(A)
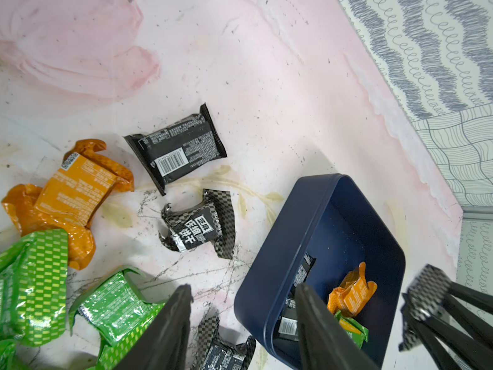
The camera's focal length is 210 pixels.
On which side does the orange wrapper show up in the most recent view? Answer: left
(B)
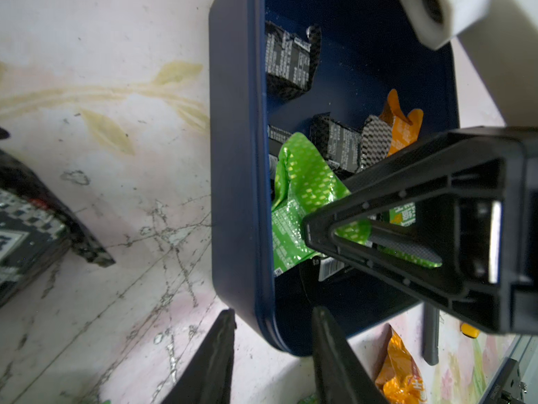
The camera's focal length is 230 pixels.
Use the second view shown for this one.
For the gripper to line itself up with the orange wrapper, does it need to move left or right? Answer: right
